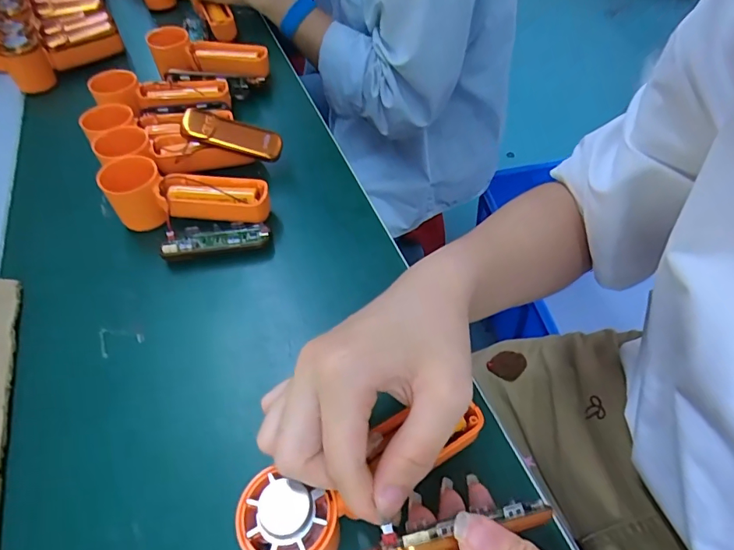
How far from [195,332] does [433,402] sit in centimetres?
19.9

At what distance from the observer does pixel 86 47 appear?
531 mm

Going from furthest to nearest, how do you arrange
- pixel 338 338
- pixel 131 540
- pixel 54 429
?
pixel 54 429 → pixel 131 540 → pixel 338 338

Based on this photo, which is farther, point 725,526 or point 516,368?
point 516,368

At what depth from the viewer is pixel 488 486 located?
234mm

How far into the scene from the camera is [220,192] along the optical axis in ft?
1.201

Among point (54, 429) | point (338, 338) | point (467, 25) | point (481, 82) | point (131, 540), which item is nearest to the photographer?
point (338, 338)

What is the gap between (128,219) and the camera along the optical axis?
0.368 metres

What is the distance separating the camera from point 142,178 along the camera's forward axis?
1.203 feet

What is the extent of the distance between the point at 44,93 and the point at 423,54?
436mm

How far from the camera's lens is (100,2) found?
0.590 metres

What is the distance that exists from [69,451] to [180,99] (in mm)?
326

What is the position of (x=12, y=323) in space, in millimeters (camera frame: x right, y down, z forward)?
(-252, 35, 327)

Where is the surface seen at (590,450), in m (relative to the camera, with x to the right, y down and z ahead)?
(0.186, 0.147, 0.384)

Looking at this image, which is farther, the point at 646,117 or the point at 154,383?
the point at 154,383

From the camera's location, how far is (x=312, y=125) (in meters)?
0.476

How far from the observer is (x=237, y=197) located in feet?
1.193

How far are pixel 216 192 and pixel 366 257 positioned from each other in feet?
0.432

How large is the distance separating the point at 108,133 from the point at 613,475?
49.2 cm

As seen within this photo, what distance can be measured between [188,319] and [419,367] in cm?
20.1

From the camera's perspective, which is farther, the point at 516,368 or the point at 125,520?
the point at 516,368

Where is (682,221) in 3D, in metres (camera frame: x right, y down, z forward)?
(0.164, -0.028, 0.239)

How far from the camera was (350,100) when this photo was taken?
22.87 inches
